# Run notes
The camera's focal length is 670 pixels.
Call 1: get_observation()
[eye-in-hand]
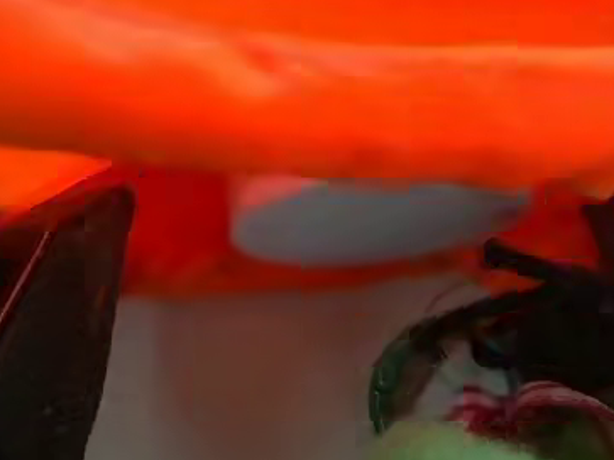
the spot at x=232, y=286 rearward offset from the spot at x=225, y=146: 37 mm
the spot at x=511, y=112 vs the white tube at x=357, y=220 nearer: the spot at x=511, y=112
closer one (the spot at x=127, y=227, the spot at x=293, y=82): the spot at x=293, y=82
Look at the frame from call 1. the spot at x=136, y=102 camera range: 62 mm
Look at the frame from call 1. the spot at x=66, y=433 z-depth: 72 mm
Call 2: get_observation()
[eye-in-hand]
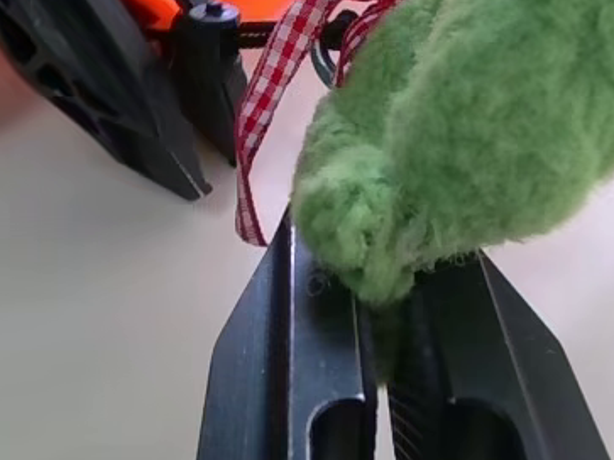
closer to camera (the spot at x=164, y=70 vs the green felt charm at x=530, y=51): the green felt charm at x=530, y=51
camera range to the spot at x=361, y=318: 63 mm
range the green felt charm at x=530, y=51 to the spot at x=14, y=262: 105 mm
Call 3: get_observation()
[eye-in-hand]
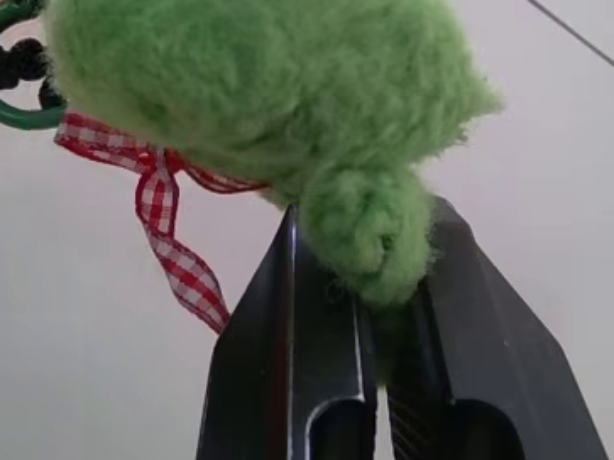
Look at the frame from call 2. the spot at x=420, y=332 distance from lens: 66 mm
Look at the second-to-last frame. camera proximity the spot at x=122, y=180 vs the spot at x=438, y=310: the spot at x=438, y=310
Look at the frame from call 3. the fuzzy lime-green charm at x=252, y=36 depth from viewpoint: 65 mm
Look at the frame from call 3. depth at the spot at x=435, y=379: 63 mm
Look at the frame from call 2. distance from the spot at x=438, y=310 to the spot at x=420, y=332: 3 mm
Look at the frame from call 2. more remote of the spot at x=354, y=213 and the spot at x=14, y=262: the spot at x=14, y=262
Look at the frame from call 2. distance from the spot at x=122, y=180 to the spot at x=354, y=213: 88 mm
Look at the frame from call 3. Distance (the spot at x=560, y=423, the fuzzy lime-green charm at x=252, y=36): 46 mm
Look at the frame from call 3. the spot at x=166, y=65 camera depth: 64 mm
